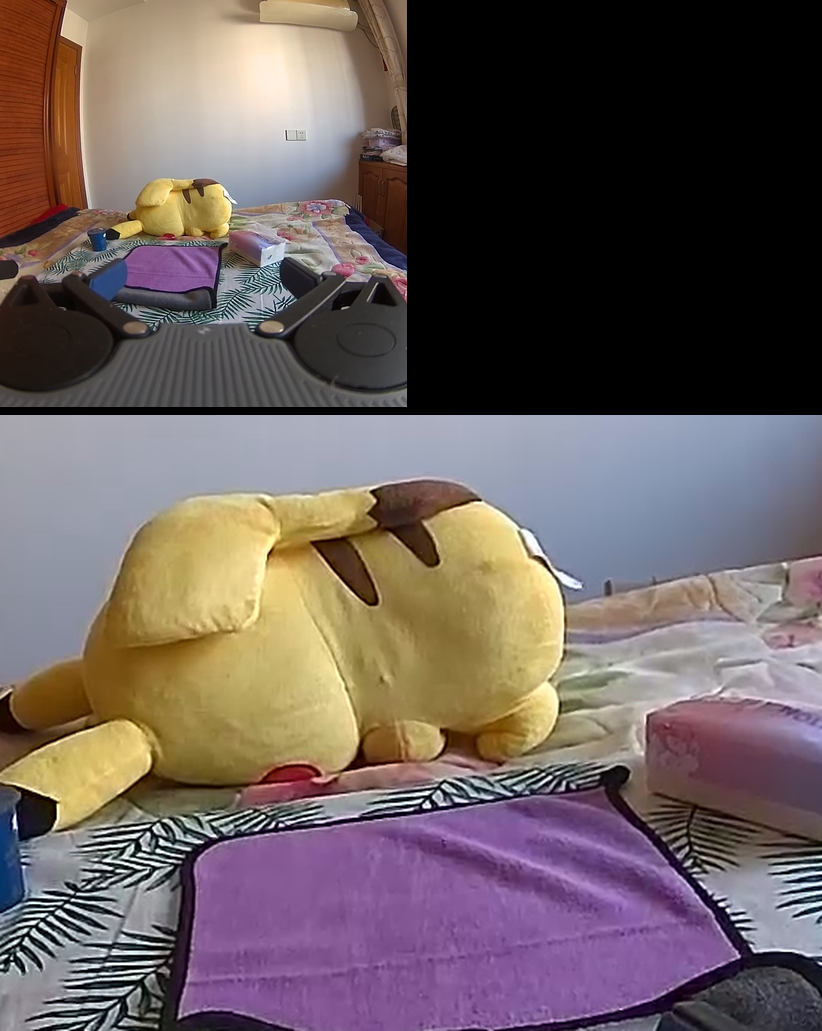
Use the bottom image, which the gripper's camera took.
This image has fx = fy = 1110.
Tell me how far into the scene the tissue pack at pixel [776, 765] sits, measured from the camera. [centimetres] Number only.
63.3
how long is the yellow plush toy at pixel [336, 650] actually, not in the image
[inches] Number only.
15.1
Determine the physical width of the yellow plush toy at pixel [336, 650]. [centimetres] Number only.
21.2
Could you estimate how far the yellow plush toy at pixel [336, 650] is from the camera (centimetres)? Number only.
86.6
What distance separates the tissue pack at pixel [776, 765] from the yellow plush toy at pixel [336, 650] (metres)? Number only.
0.361
